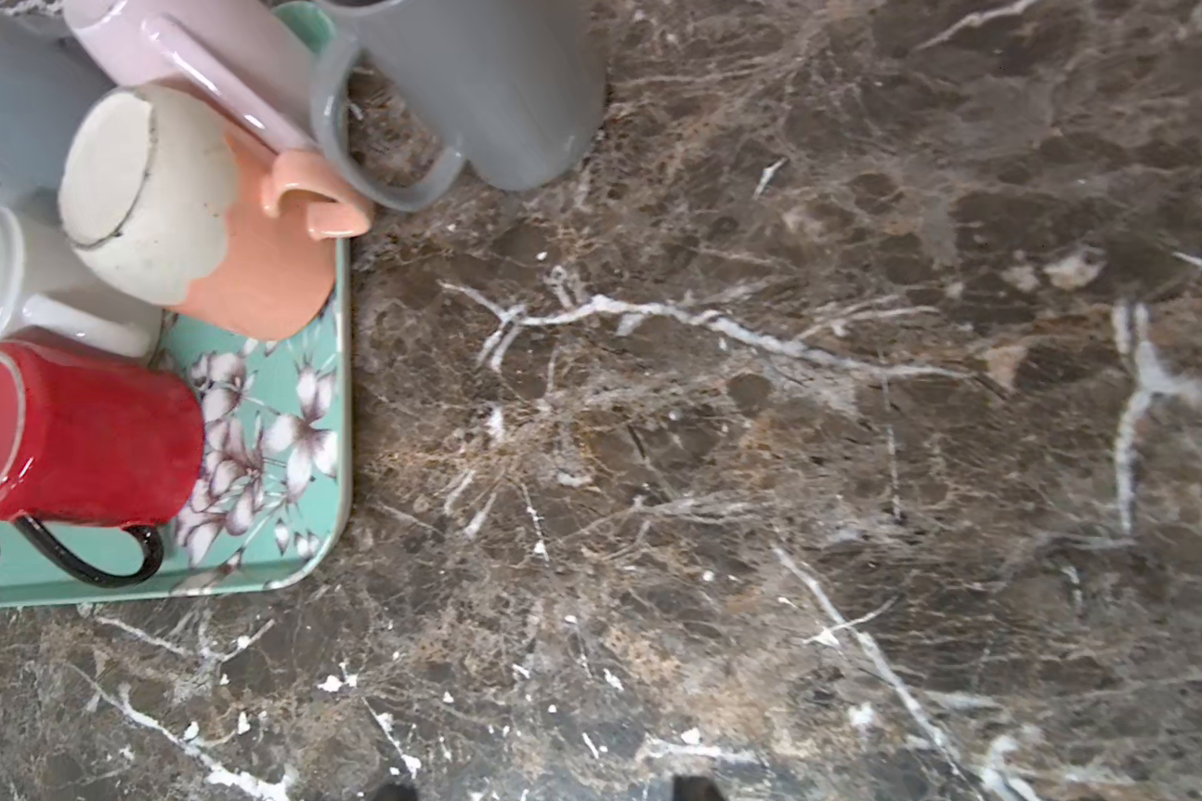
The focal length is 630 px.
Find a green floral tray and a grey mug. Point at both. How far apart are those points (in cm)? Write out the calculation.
Green floral tray: at (274, 571), depth ≈ 32.7 cm
Grey mug: at (464, 42), depth ≈ 21.8 cm
Gap in the image plane ≈ 22.3 cm
Depth gap = 32.7 - 21.8 = 10.9 cm
Distance = √(gap in the image plane² + depth gap²) = √(22.3² + 10.9²) = 24.8 cm
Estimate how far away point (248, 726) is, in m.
0.33
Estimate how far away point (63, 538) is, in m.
0.40
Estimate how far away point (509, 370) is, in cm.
29.3
